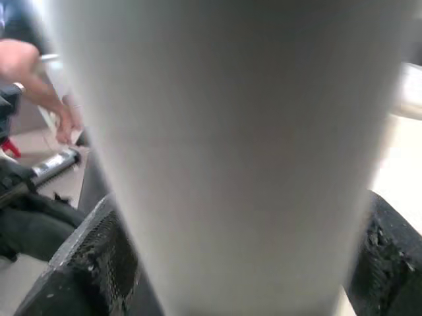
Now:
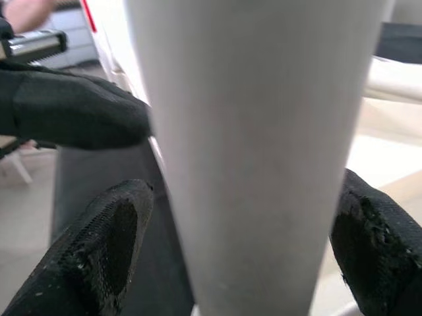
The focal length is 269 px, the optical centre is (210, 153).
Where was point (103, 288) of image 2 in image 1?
on the gripper
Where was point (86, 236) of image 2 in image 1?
on the gripper
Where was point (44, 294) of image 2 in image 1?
on the gripper
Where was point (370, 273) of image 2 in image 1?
on the gripper
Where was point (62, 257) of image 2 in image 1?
on the gripper
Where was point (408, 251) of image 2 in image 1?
on the gripper
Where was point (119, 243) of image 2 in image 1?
on the gripper
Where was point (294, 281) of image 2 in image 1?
out of view
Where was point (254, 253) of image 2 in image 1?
out of view
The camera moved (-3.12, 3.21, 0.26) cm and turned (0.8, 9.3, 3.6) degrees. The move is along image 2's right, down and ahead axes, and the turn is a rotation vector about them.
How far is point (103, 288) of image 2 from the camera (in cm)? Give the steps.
In image 1: it moves with the camera, so can't triangulate
Estimated depth ~ 6.3 cm
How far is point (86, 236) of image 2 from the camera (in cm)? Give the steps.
In image 1: it moves with the camera, so can't triangulate
Estimated depth ~ 6.2 cm
